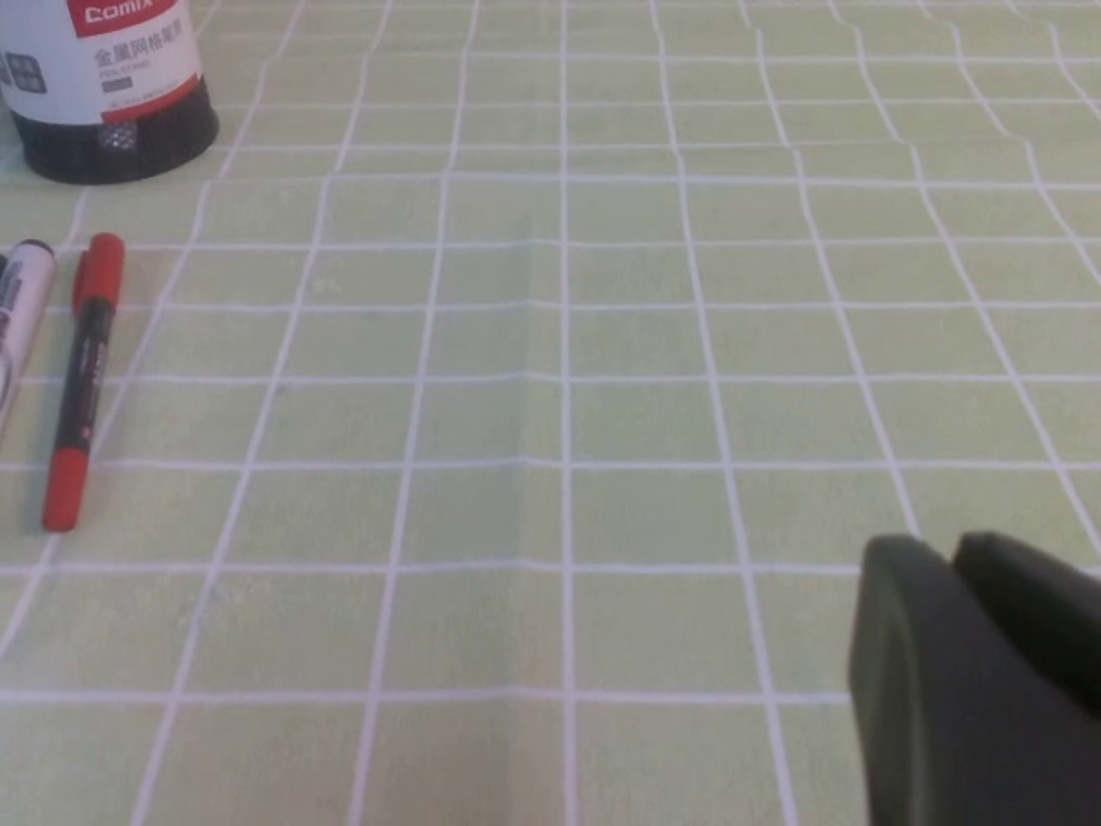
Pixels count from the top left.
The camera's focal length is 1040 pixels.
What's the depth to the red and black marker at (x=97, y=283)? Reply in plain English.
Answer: Looks like 374 millimeters.
